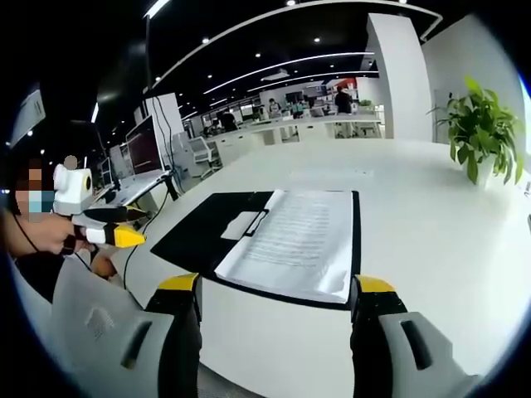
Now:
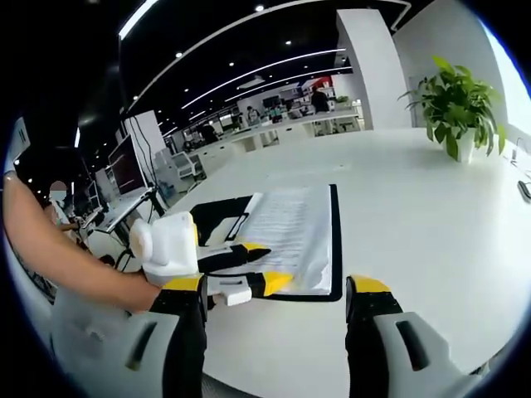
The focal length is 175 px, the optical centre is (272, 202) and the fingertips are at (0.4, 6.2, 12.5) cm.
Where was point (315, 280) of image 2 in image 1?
[333, 285]
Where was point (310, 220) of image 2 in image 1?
[331, 225]
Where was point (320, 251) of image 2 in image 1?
[340, 257]
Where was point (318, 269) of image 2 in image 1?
[337, 275]
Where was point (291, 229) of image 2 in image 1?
[311, 231]
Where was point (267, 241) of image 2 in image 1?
[286, 241]
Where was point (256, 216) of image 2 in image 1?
[276, 214]
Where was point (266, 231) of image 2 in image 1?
[286, 231]
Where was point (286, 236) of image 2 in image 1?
[306, 238]
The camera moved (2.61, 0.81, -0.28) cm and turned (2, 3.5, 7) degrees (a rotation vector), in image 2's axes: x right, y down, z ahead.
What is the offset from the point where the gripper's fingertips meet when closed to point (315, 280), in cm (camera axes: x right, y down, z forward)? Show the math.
Match in image 1: (333, 285)
Lens distortion: too large to triangulate
Estimated depth ~ 20.7 cm
Right of the camera ~ 5.5 cm
Down from the camera ~ 10.1 cm
Offset = (right, down, depth) - fingertips = (5.5, 10.1, 20.7) - (0.4, 6.2, 12.5) = (5.1, 3.9, 8.2) cm
Would closing now pinch that exact spot? no
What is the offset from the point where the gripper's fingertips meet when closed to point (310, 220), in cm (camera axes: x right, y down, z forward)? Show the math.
Match in image 1: (331, 225)
Lens distortion: too large to triangulate
Estimated depth ~ 32.7 cm
Right of the camera ~ 7.2 cm
Down from the camera ~ 3.5 cm
Offset = (right, down, depth) - fingertips = (7.2, 3.5, 32.7) - (0.4, 6.2, 12.5) = (6.8, -2.7, 20.2) cm
Would closing now pinch that exact spot? no
